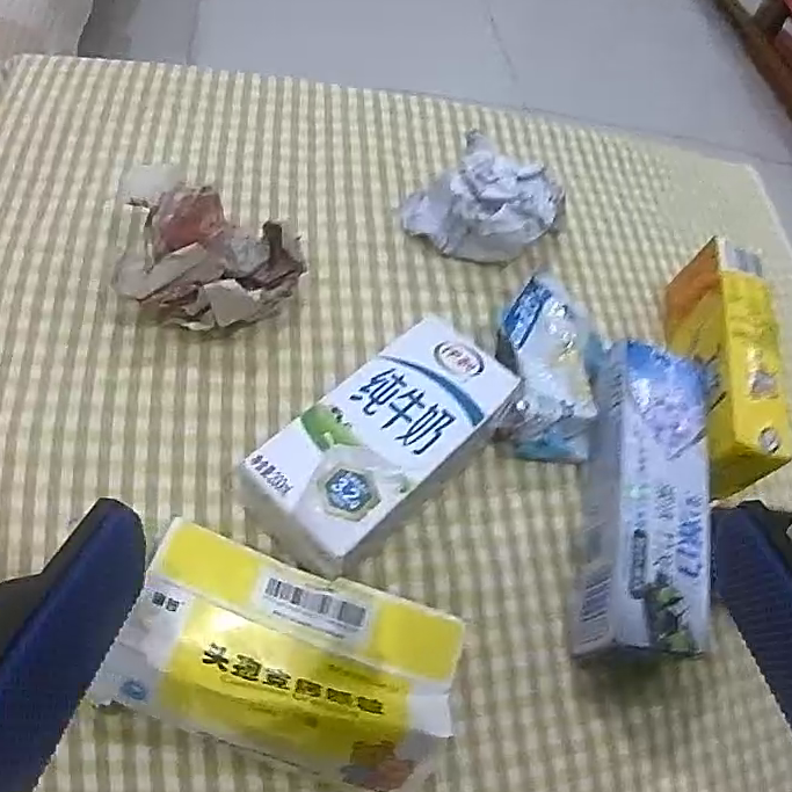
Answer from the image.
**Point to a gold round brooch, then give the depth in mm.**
I don't see any gold round brooch in this image.

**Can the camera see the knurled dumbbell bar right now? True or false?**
False.

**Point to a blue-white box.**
(640, 507)

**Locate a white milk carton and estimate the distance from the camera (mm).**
(385, 437), 266 millimeters

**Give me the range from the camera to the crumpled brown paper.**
Around 292 millimeters.

